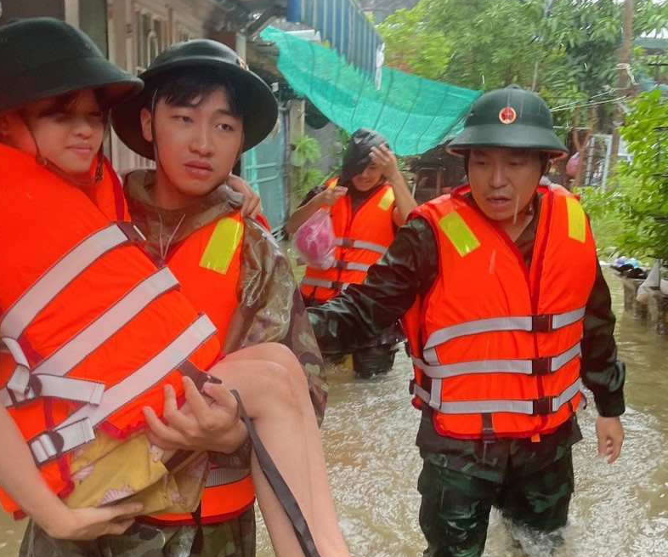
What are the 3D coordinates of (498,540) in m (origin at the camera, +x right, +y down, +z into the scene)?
(0.63, 1.00, 2.68)

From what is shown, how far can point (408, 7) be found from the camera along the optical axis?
3482 millimetres

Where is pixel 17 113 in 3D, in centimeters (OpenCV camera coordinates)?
(-49, -26, 109)

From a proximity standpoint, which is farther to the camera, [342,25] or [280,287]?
[342,25]

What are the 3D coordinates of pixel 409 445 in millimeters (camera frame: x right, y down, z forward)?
(397, 879, 3706)

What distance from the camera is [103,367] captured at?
3.58 feet

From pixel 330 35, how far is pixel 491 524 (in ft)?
6.51

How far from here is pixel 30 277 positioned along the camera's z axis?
1041 millimetres

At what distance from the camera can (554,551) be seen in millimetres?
2538

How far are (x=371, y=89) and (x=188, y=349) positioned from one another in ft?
11.9

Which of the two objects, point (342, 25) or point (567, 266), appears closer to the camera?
point (567, 266)

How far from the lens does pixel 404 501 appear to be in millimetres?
3118

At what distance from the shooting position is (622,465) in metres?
3.55

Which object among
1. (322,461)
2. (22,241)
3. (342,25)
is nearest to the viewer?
(22,241)

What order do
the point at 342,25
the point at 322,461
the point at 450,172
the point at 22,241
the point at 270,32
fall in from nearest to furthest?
the point at 22,241 < the point at 322,461 < the point at 342,25 < the point at 450,172 < the point at 270,32

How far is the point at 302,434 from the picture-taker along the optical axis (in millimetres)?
1193

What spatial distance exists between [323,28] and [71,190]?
4.02 feet

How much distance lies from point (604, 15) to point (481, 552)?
3.86 metres

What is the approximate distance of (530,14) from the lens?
3.69 m

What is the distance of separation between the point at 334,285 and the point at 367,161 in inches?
28.3

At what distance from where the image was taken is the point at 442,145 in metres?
3.86

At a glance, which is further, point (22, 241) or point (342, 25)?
point (342, 25)

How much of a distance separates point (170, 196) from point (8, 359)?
0.40 meters
